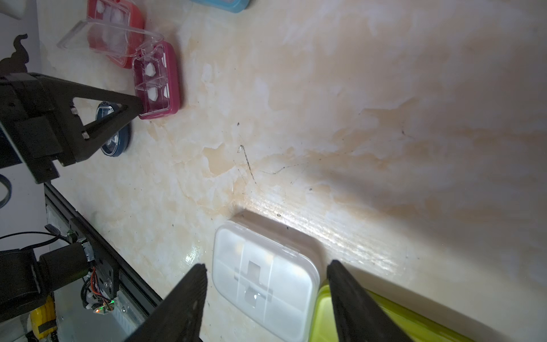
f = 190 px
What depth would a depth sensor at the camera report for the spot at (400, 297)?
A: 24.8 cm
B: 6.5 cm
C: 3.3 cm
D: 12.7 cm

D

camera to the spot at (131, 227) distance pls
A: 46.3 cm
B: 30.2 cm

B

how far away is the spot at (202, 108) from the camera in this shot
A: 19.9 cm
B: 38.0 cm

A

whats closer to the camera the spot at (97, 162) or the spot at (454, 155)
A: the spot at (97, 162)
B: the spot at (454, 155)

B

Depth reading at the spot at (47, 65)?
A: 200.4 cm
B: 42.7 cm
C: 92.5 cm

B

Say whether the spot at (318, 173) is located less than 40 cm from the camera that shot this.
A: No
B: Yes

B

